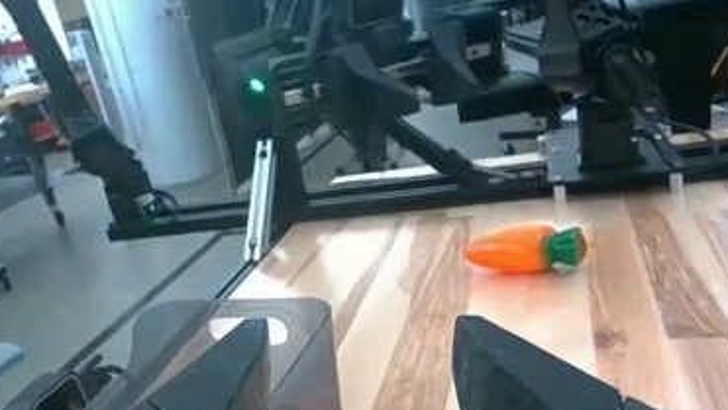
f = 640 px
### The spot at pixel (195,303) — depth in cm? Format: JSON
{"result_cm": 40.6}

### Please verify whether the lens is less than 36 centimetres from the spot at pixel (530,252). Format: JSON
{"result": false}

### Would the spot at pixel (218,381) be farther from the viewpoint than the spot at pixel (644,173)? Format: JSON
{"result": false}

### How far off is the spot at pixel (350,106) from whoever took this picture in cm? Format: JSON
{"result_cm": 45.7}

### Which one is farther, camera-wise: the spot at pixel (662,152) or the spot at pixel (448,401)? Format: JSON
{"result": "spot at pixel (662,152)"}

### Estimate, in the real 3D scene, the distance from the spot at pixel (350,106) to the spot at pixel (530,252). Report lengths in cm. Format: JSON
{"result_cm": 18.8}

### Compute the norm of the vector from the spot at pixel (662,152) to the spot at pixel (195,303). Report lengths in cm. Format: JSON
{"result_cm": 50.0}

